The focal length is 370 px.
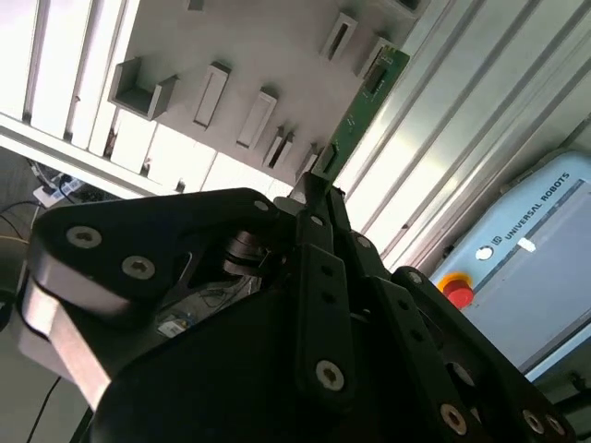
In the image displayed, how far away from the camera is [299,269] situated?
91 mm

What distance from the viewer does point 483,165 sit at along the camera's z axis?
367 mm

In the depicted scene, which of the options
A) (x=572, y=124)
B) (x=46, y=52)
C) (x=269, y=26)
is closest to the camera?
(x=269, y=26)

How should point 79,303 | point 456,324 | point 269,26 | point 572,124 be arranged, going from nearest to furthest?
point 79,303, point 456,324, point 269,26, point 572,124

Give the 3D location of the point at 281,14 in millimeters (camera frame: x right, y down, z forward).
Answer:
(-11, -167, 296)

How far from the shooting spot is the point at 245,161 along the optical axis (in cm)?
36.3

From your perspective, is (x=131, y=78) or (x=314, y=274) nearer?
(x=314, y=274)

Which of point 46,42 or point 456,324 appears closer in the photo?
point 456,324

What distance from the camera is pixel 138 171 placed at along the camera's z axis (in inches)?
14.86

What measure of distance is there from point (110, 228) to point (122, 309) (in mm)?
20

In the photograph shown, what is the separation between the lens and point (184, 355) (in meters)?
0.064

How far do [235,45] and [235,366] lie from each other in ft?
0.987

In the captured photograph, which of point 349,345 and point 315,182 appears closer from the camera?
point 349,345

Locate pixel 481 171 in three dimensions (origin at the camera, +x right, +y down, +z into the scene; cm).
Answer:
(19.1, -4.8, 37.0)

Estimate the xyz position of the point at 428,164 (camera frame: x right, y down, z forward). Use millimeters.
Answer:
(135, -54, 368)

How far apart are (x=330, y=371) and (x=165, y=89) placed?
298 millimetres

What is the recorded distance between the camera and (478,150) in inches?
14.16

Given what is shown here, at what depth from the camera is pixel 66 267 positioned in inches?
2.63

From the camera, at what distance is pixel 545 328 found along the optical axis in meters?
0.441

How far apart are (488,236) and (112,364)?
0.376 m

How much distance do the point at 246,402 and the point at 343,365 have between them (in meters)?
0.019

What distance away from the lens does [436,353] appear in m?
0.082

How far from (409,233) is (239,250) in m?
0.334
